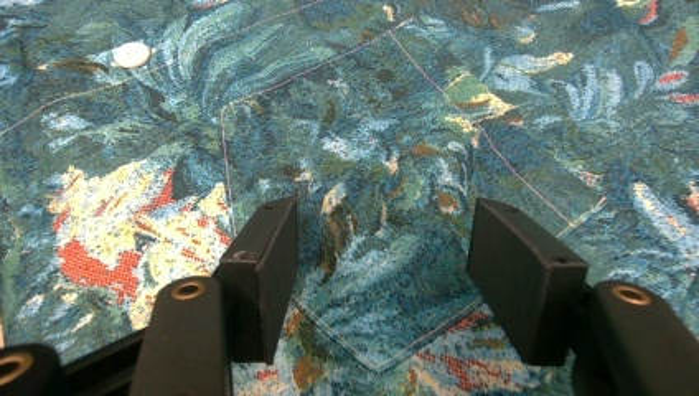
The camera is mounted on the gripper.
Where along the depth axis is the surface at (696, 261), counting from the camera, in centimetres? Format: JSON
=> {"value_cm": 14.4}
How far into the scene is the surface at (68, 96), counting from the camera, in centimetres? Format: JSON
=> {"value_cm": 18.9}
